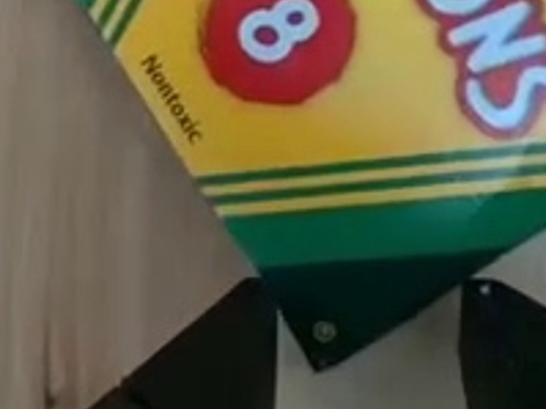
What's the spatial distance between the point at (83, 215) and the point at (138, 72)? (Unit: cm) 2.7 cm.
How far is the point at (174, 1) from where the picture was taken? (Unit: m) 0.102 m.
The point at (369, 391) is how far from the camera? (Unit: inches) 4.6 in.
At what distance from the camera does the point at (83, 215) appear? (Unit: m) 0.121 m.
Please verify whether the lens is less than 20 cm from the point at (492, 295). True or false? True.
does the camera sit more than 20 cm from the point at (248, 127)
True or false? False.
